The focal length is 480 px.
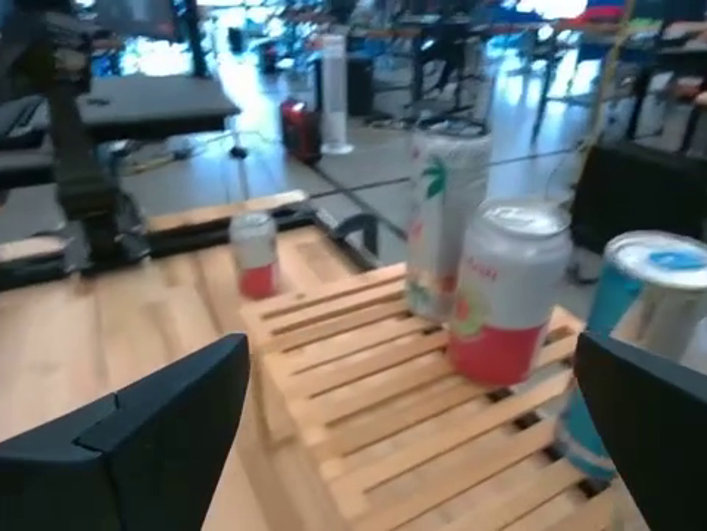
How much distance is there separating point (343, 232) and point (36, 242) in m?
0.55

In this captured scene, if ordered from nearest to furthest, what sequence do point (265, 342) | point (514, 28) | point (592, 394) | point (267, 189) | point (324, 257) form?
point (592, 394) < point (265, 342) < point (324, 257) < point (267, 189) < point (514, 28)

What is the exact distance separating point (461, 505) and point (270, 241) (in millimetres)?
487

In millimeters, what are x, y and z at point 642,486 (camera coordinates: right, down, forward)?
(52, 39, 82)

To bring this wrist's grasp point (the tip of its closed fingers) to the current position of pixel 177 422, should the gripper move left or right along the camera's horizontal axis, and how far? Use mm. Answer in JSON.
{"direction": "left", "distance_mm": 42}

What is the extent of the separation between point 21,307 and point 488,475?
2.335 feet

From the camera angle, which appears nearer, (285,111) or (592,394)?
(592,394)

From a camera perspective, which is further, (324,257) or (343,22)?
(343,22)

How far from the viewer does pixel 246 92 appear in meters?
5.14

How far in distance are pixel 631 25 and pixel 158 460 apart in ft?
11.53

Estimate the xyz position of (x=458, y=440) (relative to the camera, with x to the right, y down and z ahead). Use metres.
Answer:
(0.065, 0.107, 0.288)

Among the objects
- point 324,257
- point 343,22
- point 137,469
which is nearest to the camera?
point 137,469

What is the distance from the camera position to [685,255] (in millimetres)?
219

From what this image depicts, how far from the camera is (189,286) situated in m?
0.75

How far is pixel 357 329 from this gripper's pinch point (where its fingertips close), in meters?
0.28

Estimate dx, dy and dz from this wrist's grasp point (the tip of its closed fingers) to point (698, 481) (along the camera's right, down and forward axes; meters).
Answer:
(0.038, 0.014, -0.039)

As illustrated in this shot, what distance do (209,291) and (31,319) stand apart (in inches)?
9.49

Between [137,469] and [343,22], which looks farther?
[343,22]

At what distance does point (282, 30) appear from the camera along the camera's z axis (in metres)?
5.25

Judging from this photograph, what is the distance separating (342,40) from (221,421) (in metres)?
4.01

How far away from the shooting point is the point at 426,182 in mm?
337

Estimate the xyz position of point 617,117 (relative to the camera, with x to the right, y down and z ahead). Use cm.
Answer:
(189.5, -105.9, 331.0)

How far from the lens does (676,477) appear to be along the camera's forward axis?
2.91 inches

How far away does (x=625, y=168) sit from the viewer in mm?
2203

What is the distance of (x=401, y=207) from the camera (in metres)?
3.05

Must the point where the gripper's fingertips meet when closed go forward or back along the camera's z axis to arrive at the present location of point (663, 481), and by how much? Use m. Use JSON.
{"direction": "back", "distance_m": 0.032}

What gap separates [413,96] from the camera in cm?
486.3
